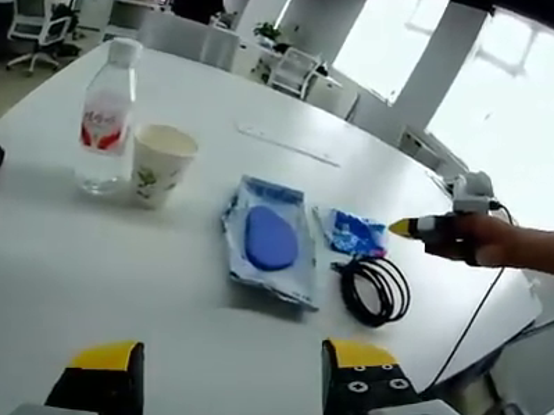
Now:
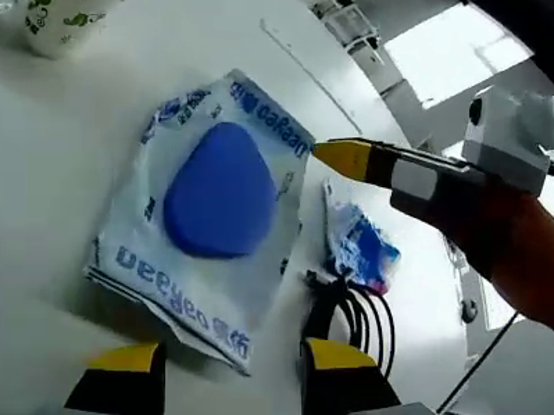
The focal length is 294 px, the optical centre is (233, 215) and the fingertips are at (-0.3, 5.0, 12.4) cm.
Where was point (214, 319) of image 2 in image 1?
[292, 291]
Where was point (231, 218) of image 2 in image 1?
[279, 249]
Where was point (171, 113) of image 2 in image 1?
[227, 214]
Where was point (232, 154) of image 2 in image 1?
[264, 221]
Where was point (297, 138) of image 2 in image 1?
[293, 197]
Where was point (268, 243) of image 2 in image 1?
[301, 254]
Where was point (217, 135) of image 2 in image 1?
[252, 215]
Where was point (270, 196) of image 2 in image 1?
[292, 232]
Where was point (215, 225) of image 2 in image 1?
[274, 255]
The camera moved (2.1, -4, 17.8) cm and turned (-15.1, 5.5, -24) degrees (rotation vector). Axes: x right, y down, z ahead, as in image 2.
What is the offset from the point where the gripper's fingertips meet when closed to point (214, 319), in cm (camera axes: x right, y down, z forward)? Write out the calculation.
Same point in image 1: (292, 291)
Lens distortion: small
Corrected for the turn = (292, 291) rotated by (15.1, -5.5, 24) degrees = (244, 224)
Disparity in y = 224 - 319 = -95 px
Pixels from centre = 224 - 215 = 9 px
Depth = (focal length * move down - pixels from centre * move ahead) / disparity = (294 * (-4) - 9 * 17.8) / (-95) = (-1176 - 160.2) / (-95) = -1336.2 / (-95) = 14.1 cm
Right of the camera ~ -1.0 cm
Down from the camera ~ 5.2 cm
From the fingertips = (right, down, depth) - fingertips = (-1.0, 5.2, 14.1) - (-0.3, 5.0, 12.4) = (-0.7, 0.2, 1.7) cm
Is that point where the fingertips would close? no
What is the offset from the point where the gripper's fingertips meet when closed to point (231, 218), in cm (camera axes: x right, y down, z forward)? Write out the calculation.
Same point in image 1: (279, 249)
Lens distortion: small
Corrected for the turn = (279, 249) rotated by (15.1, -5.5, 24) degrees = (249, 183)
Disparity in y = 183 - 218 = -35 px
Pixels from centre = 183 - 215 = -32 px
Depth = (focal length * move down - pixels from centre * move ahead) / disparity = (294 * (-4) - (-32) * 17.8) / (-35) = (-1176 - (-569.6)) / (-35) = -606.4 / (-35) = 17.3 cm
Right of the camera = (x - centre x) * depth / focal length = (231 - 233) * 17.3 / 294 = -0.1 cm
Down from the camera = (y - centre y) * depth / focal length = (218 - 215) * 17.3 / 294 = 0.2 cm
From the fingertips = (right, down, depth) - fingertips = (-0.1, 0.2, 17.3) - (-0.3, 5.0, 12.4) = (0.2, -4.8, 4.9) cm
Is that point where the fingertips would close? no
